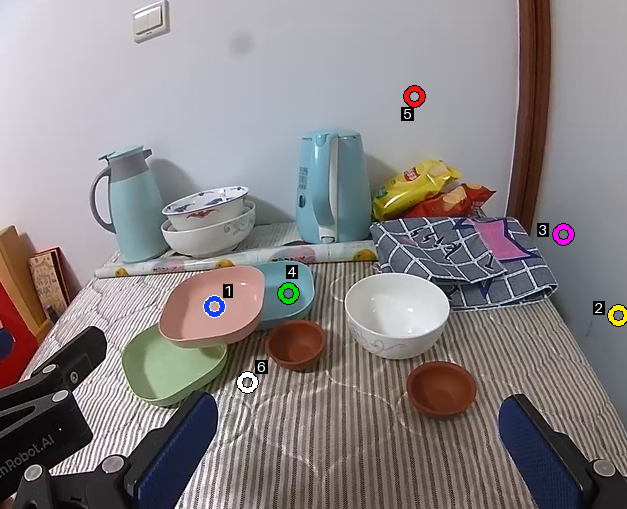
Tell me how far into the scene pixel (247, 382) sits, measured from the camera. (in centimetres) 36.4
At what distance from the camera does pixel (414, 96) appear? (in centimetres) 61.4
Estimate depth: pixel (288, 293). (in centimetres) 50.5
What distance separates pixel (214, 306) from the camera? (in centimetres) 44.4
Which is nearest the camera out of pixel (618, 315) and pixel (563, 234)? pixel (618, 315)
